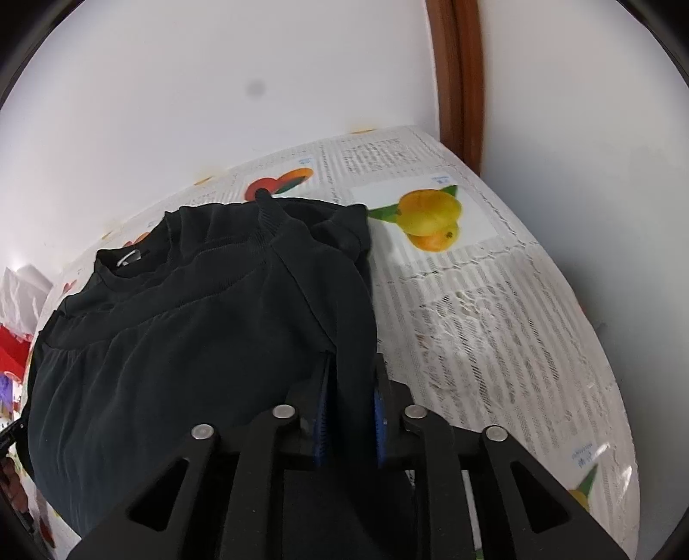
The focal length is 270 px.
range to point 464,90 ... 25.4 cm
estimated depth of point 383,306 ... 16.2 cm
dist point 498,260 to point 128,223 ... 52.0 cm
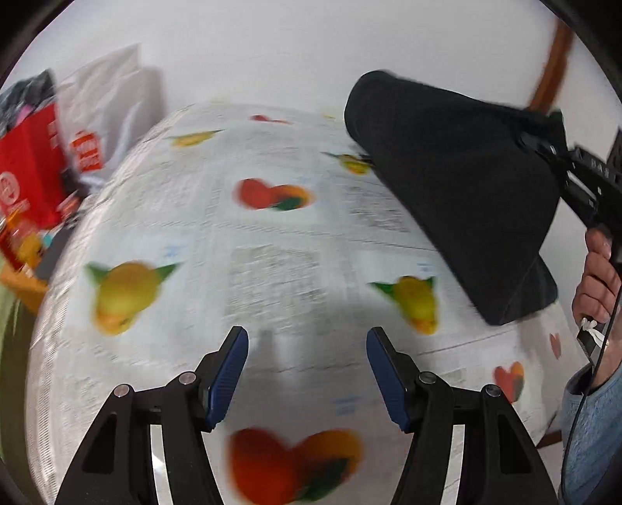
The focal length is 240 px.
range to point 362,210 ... 25.2 cm
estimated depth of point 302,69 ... 35.9 cm
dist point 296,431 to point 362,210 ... 22.0 cm
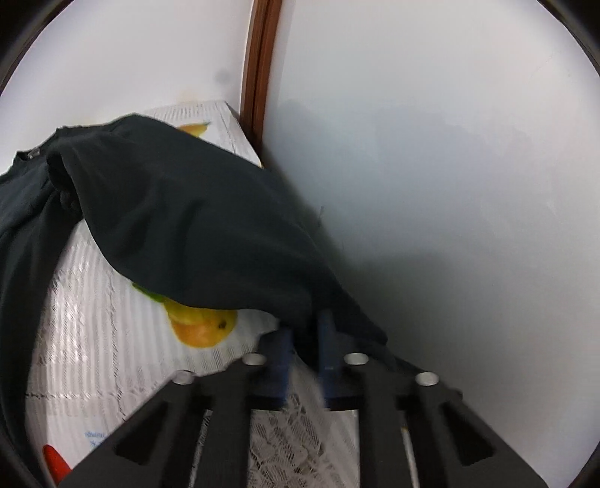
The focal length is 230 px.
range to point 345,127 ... 22.6 cm
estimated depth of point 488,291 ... 12.4 cm
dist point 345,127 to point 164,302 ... 23.8 cm
